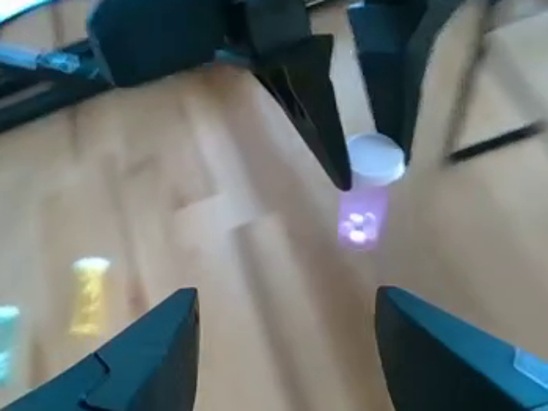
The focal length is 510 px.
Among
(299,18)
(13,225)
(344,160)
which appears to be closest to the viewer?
(299,18)

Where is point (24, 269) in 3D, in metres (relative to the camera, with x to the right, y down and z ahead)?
(-0.239, 0.061, 0.470)

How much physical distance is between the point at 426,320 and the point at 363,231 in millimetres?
178

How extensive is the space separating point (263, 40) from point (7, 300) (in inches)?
15.39

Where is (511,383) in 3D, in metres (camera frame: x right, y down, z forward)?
(0.031, 0.023, 0.066)

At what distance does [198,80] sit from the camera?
0.55m

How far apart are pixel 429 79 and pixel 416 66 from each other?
0.29m

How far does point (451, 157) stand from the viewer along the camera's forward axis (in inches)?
18.02

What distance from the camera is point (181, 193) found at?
0.48 meters

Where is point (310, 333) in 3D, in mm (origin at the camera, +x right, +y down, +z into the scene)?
(28, 102, 403)

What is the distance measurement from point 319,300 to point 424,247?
97mm

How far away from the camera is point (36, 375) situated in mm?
418

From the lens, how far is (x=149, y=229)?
0.47 meters

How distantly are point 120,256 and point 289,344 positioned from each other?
177 mm

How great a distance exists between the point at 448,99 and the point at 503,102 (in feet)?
0.16

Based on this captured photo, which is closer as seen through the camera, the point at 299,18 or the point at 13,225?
the point at 299,18

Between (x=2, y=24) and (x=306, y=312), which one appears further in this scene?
(x=2, y=24)

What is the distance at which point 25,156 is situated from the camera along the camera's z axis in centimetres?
53.7

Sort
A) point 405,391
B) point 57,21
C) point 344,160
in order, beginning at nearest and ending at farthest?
point 405,391
point 344,160
point 57,21

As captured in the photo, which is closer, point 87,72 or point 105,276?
point 105,276

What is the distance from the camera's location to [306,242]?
441 mm

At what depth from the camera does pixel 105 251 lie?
0.47 metres

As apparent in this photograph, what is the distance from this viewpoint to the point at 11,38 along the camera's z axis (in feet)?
2.07
